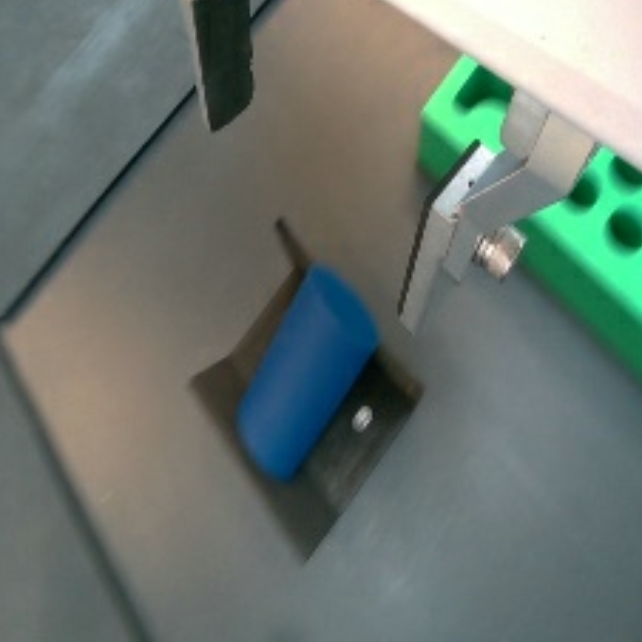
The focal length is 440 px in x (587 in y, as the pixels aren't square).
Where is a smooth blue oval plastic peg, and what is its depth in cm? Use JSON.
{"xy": [328, 336], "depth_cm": 24.9}
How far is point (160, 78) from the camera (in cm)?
39.8
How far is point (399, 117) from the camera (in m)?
0.370
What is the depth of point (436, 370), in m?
0.318
